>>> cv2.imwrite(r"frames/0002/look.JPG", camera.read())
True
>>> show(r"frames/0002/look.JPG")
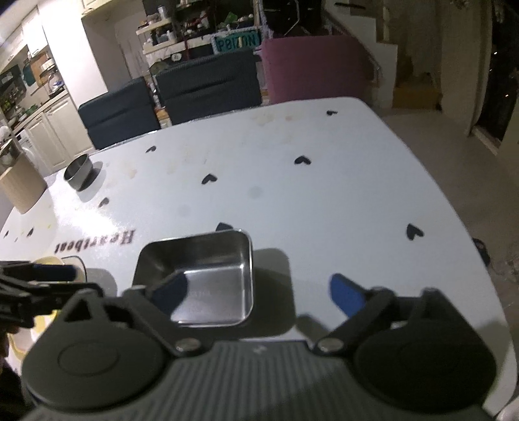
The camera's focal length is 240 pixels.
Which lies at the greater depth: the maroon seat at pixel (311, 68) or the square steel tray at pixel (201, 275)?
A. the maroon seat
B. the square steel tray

A. the maroon seat

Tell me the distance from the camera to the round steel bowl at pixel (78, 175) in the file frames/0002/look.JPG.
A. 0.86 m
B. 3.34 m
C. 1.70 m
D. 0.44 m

D. 0.44 m

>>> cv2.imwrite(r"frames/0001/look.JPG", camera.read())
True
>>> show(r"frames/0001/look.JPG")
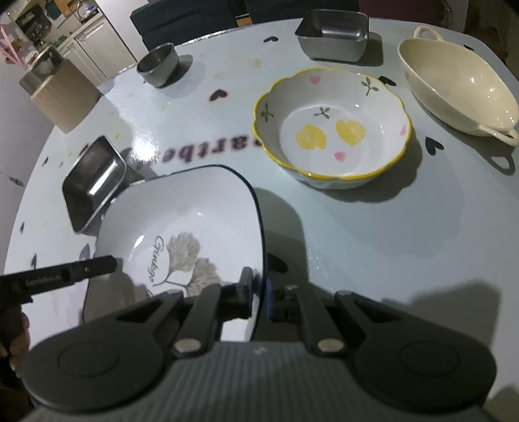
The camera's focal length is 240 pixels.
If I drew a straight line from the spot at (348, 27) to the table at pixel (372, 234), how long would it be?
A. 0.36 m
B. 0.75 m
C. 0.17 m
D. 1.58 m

A. 0.36 m

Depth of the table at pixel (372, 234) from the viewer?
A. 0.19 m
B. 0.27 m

A. 0.19 m

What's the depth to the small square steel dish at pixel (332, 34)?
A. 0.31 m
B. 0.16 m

A. 0.31 m

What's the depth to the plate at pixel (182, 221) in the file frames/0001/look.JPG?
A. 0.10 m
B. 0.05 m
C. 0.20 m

C. 0.20 m

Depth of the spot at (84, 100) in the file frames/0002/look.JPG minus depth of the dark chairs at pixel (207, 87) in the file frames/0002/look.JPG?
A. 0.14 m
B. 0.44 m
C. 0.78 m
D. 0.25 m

C. 0.78 m

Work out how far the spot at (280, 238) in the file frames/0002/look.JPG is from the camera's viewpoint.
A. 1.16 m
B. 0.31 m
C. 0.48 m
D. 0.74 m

B. 0.31 m

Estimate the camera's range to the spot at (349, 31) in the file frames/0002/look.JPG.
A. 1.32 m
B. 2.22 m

A. 1.32 m

